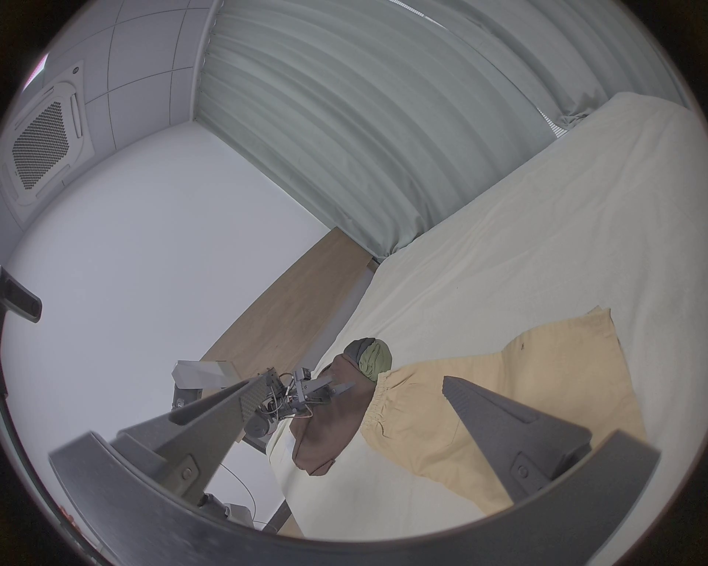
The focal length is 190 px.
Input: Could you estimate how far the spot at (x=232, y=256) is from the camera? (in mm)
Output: roughly 1066 millimetres
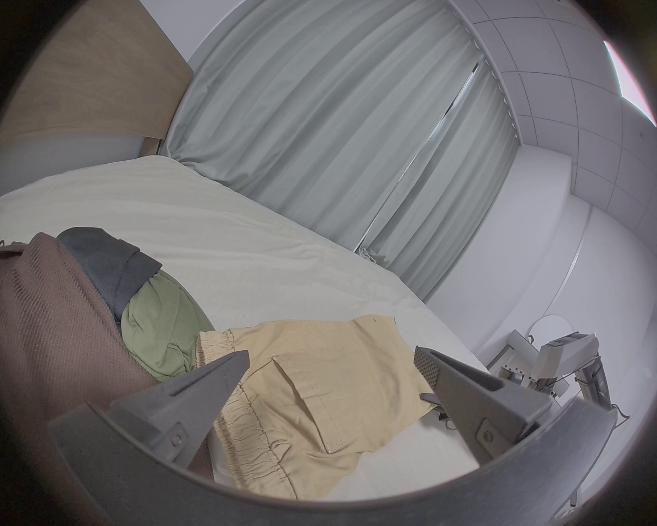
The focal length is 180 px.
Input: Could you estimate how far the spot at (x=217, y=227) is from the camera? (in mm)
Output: roughly 415 millimetres
